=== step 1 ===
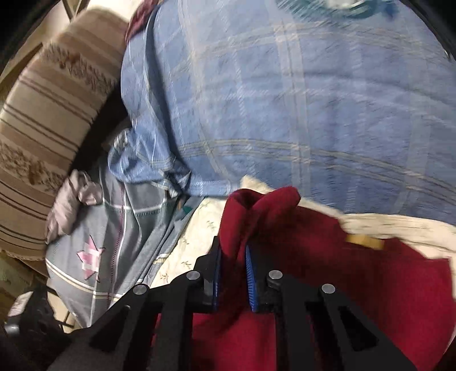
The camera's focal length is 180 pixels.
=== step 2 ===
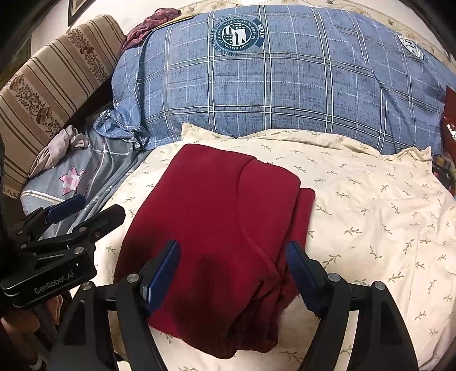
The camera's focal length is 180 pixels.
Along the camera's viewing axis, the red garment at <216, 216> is 17.4 cm out.
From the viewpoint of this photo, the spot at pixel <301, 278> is 8.1 cm away.
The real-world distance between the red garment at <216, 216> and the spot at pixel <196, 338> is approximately 11.5 cm.
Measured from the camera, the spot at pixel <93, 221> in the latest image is 9.9 cm away.
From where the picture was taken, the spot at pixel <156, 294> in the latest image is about 6.7 cm away.
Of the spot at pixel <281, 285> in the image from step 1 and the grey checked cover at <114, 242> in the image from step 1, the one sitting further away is the grey checked cover at <114, 242> in the image from step 1.
